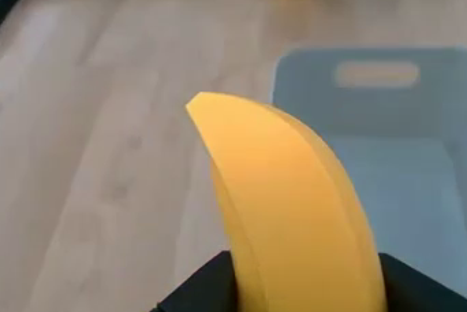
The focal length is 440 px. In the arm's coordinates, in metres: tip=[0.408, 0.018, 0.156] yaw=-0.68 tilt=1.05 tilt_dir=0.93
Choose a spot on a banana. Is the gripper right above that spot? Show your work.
Banana: pixel (295, 257)
Where the gripper would land: (312, 277)
Error right in the picture ≈ -0.004 m
Error up in the picture ≈ -0.010 m (measured in the arm's xy plane; from this camera angle, the point appears above the landing spot)
Picture right, in the arm's axes = (cos(yaw), sin(yaw)) = (cos(-0.68), sin(-0.68)) = (0.778, -0.629)
Picture up, in the arm's axes = (-sin(yaw), cos(yaw)) = (0.629, 0.778)
Move = error right × picture right + error up × picture up = -0.004 × (0.778, -0.629) + (-0.010) × (0.629, 0.778) = (-0.009, -0.005) m
Goal = tip + move = (0.408, 0.018) + (-0.009, -0.005) = (0.399, 0.013) m
Distance to move = √((-0.009)² + (-0.005)²) = 0.010 m
Lined up (within 0.02 m)? 0.010 < 0.02, so yes
